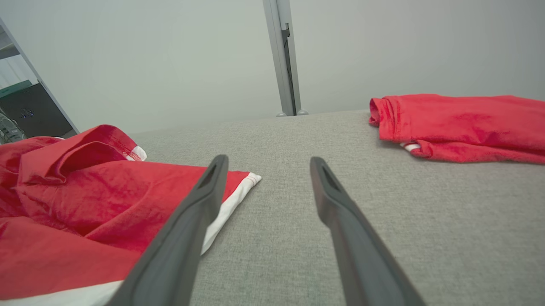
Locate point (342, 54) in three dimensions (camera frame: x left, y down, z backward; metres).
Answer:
(-0.201, -0.272, -0.584)

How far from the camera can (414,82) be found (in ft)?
1.934

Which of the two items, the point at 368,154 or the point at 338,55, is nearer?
the point at 368,154

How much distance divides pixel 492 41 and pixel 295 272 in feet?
2.431

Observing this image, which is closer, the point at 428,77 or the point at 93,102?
the point at 428,77

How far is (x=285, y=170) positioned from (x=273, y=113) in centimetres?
49.3

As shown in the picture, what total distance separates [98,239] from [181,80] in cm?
64.7

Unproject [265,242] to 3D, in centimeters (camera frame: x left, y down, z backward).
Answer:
(0.5, 8.0, -18.2)

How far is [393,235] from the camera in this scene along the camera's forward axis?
16.6cm

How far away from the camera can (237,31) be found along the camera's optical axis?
0.598 m

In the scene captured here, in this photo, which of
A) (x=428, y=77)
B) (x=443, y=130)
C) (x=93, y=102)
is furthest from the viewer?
(x=93, y=102)

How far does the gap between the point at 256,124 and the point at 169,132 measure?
19.8cm

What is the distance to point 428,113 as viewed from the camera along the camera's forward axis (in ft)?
0.863

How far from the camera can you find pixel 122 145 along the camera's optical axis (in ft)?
0.848

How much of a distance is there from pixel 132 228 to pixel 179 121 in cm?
70.3

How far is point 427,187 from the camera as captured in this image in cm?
19.9

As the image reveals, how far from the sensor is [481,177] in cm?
19.7

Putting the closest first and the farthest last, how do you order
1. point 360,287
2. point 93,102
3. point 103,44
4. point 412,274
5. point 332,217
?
point 360,287 < point 332,217 < point 412,274 < point 103,44 < point 93,102

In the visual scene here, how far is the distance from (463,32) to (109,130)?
2.547ft

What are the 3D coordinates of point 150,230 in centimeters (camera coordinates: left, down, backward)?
(10.7, 7.1, -18.3)

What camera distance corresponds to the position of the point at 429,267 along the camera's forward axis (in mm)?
143

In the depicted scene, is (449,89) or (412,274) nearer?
(412,274)

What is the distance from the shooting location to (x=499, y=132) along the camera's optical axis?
8.36 inches
